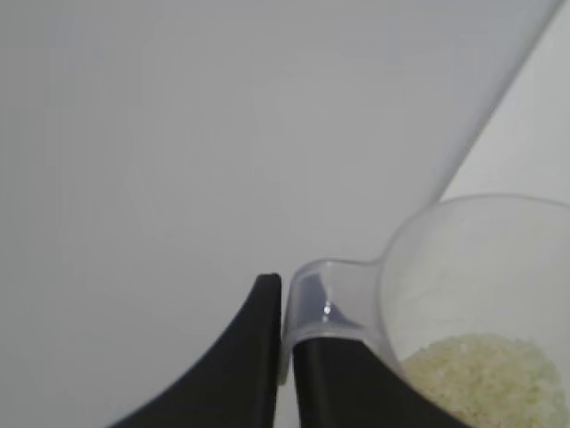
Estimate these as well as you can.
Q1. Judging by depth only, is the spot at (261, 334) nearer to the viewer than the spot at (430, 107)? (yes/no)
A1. Yes.

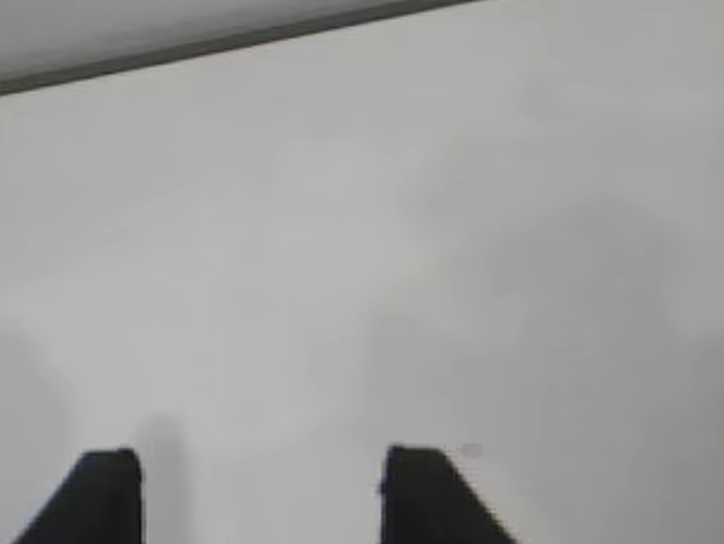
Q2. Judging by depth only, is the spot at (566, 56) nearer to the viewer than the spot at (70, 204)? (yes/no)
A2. No.

